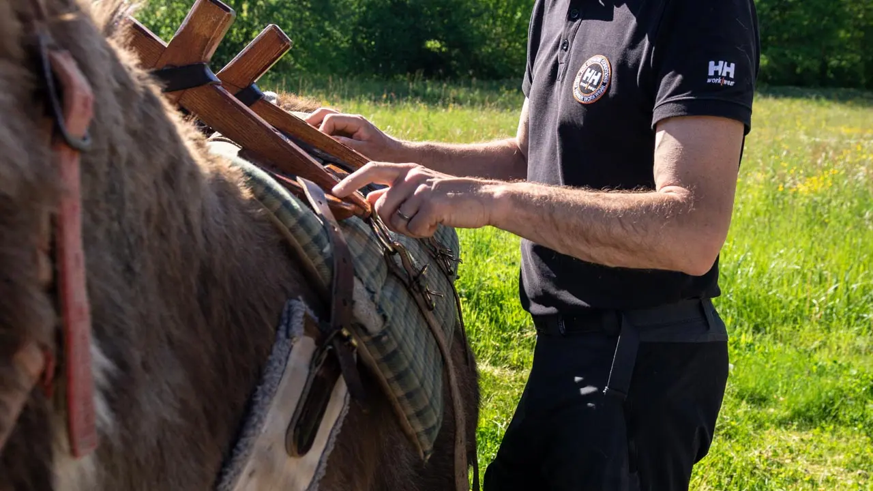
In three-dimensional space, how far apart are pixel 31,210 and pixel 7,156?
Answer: Somewhere around 42 mm.
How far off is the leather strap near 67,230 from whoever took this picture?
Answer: Roughly 835 mm.
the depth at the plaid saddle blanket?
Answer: 1189 mm or so.
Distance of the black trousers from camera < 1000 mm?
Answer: no
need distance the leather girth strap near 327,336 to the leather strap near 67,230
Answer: That's roughly 330 mm.
